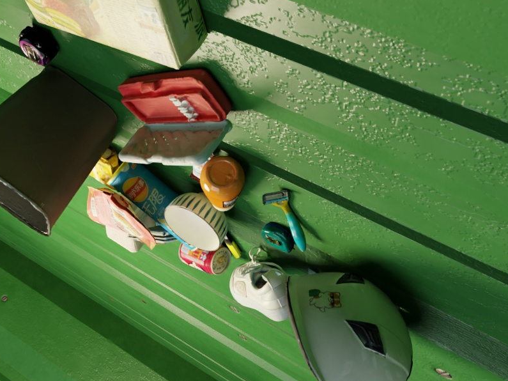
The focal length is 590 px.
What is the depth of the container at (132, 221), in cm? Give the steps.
Edge pixels: (111, 195), (151, 249)
Actual size across the line of sight ≈ 14.9 cm
Apparent size = √((151 - 111)² + (249 - 195)²) = 67 px
Distance from the camera = focal length · actual size / apparent size = 590 · 14.9 / 67 = 131.2 cm
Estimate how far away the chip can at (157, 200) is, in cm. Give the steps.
Edge pixels: (110, 178), (195, 248)
Actual size across the line of sight ≈ 20.9 cm
Apparent size = √((195 - 110)² + (248 - 178)²) = 110 px
Distance from the camera = focal length · actual size / apparent size = 590 · 20.9 / 110 = 112.1 cm
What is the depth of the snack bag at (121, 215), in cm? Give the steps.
Edge pixels: (88, 188), (156, 244)
Actual size across the line of sight ≈ 16.9 cm
Apparent size = √((156 - 88)² + (244 - 188)²) = 88 px
Distance from the camera = focal length · actual size / apparent size = 590 · 16.9 / 88 = 113.3 cm
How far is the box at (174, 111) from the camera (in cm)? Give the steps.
Edge pixels: (122, 102), (231, 103)
Actual size across the line of sight ≈ 14.8 cm
Apparent size = √((231 - 122)² + (103 - 102)²) = 109 px
Distance from the camera = focal length · actual size / apparent size = 590 · 14.8 / 109 = 80.1 cm
